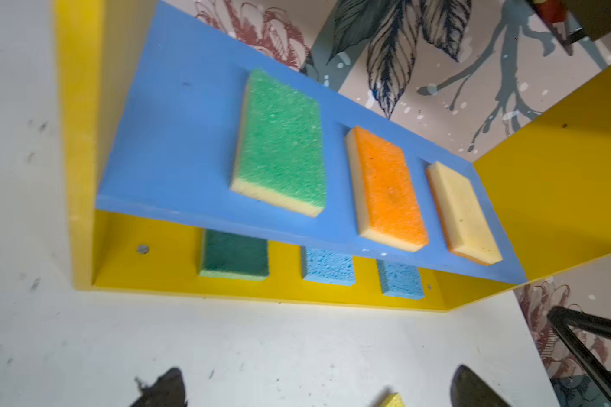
> Suppose the dark green sponge seen at (236, 255) gets towed away from the orange sponge seen at (389, 217). Which side of the dark green sponge seen at (236, 255) is at the front, left or right?
left
> Considering only the orange sponge seen at (389, 217) and the light blue sponge seen at (325, 266), is the light blue sponge seen at (325, 266) in the foreground or the background?
the background
> To crop the orange sponge seen at (389, 217) out of this picture while leaving the dark green sponge seen at (236, 255) in, which edge, right or left, should the crop come from?
right
> Towing the light blue sponge seen at (325, 266) and the orange sponge seen at (389, 217) away from the lens together, is the light blue sponge seen at (325, 266) the trailing one?
no
